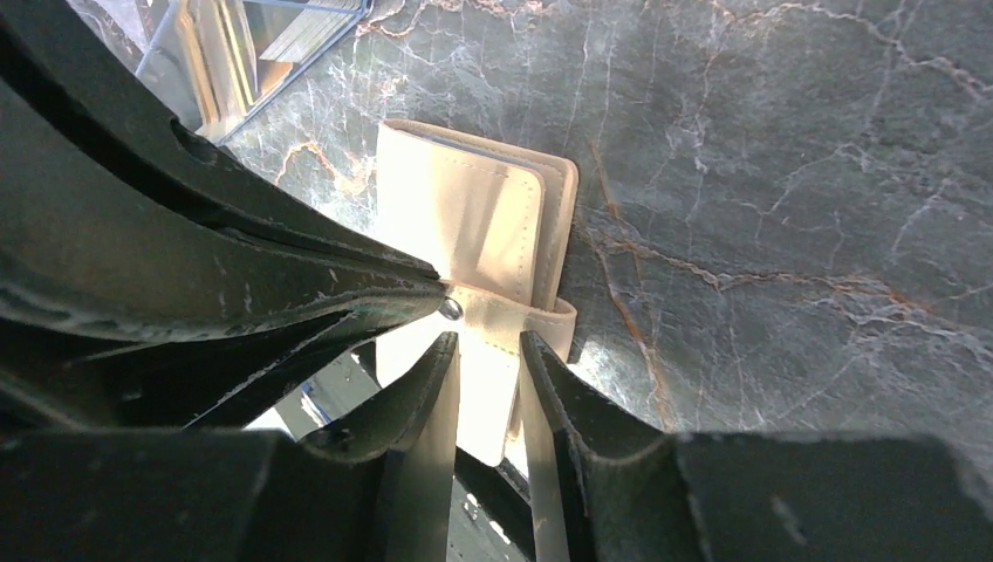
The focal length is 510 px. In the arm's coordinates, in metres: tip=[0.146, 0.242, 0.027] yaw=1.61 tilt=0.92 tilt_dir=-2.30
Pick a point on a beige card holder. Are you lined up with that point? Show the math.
Beige card holder: at (477, 193)
Spot straight below the gripper: (500, 336)
Offset right in the image: about -0.009 m
Offset up in the image: about 0.041 m
Image right, in the arm's axes = (cos(yaw), sin(yaw)) = (cos(1.61), sin(1.61)) = (-0.039, 0.999)
Image up, in the arm's axes = (-sin(yaw), cos(yaw)) = (-0.999, -0.039)
Move = offset right * image right + offset up * image up = -0.009 * (-0.039, 0.999) + 0.041 * (-0.999, -0.039) = (-0.041, -0.011) m
Goal = tip + move = (0.146, 0.242) + (-0.041, -0.011) = (0.105, 0.231) m
Length of the move = sqrt((-0.041)^2 + (-0.011)^2) = 0.042 m
Lined up (within 0.02 m)? 0.042 >= 0.02, so no
